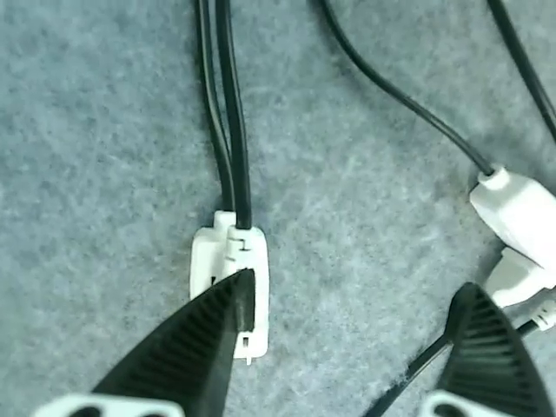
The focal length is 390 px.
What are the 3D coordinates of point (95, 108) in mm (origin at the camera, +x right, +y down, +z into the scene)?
(-68, -36, 139)

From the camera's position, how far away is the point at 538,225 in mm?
146

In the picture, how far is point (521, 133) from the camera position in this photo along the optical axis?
0.546ft

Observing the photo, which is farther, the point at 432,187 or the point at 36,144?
the point at 432,187

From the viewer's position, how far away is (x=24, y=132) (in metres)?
0.138

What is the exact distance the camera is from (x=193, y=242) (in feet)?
0.479

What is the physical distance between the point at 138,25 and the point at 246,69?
1.54 inches

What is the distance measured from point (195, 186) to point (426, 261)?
0.103 m

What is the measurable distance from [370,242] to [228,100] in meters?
0.081

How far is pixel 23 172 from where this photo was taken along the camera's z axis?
0.461ft

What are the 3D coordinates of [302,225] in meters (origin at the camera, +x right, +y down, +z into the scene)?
(0.006, 0.007, 0.159)

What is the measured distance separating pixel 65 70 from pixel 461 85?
14.8 cm

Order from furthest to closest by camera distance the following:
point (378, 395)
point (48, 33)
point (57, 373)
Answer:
point (378, 395), point (57, 373), point (48, 33)

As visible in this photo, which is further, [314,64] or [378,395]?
[378,395]

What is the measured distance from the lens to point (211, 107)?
5.66 inches

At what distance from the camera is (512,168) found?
0.169 metres

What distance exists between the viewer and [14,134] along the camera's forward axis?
13.7 centimetres
